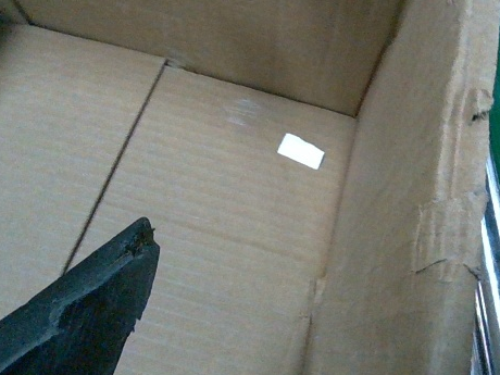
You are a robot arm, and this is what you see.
### The gripper should line up with the box @ [189, 16]; which way should it move sideways?
left

### In a straight line, is the small white sticker more than 480 millimeters from where the gripper's fingertips are? Yes or no?
no

### in the picture, is the small white sticker down or up relative to the box @ [189, 16]?
down

